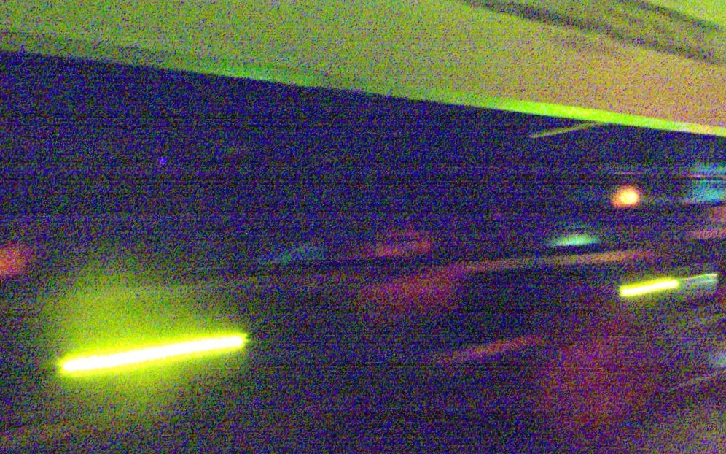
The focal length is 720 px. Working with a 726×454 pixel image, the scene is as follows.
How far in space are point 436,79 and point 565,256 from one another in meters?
1.98

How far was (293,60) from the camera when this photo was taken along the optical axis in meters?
2.32

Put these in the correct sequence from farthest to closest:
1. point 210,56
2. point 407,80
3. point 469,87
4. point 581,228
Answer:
point 581,228, point 469,87, point 407,80, point 210,56

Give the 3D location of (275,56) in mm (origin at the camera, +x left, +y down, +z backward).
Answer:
(280, -527, -2325)

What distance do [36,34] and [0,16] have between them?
9 cm

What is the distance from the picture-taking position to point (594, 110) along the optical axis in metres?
3.27

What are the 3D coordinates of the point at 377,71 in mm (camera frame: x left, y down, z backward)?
(-55, -520, -2495)

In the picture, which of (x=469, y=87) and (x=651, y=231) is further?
(x=651, y=231)

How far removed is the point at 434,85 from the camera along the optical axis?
266cm

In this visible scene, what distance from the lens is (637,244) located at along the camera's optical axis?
4.54 metres

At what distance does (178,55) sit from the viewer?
210 centimetres

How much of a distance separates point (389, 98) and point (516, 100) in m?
0.59

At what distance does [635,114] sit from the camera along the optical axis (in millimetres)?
3482

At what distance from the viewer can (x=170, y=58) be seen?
2.12 m

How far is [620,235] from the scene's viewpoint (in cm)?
412

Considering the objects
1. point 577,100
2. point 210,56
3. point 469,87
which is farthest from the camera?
point 577,100

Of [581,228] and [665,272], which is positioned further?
[665,272]

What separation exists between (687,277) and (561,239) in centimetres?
182

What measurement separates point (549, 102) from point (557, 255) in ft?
4.65

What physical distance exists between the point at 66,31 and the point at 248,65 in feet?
1.70

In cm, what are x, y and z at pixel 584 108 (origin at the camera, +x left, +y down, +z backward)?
(-102, -52, -324)

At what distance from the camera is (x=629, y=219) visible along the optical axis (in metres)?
3.86
